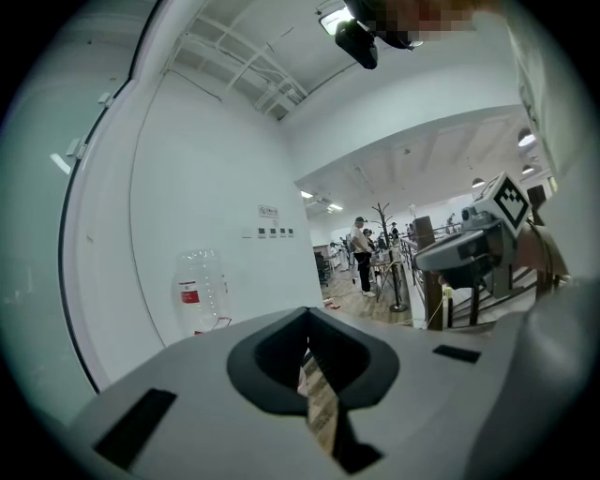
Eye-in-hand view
straight-line distance the bottle near [199, 292] to the spot at pixel [201, 325] ... 0.19 meters
the spot at pixel [256, 274] → the spot at pixel [405, 318] length ... 2.10 meters
the spot at pixel [405, 318] camera depth ... 1.61 meters
which nearer the bottle near [199, 292] vs the spot at pixel [386, 305] ... the bottle near [199, 292]
closer: the spot at pixel [256, 274] or the spot at pixel [201, 325] ... the spot at pixel [201, 325]
measured distance the spot at pixel [311, 149] to the spot at pixel [366, 121] ... 0.76 meters
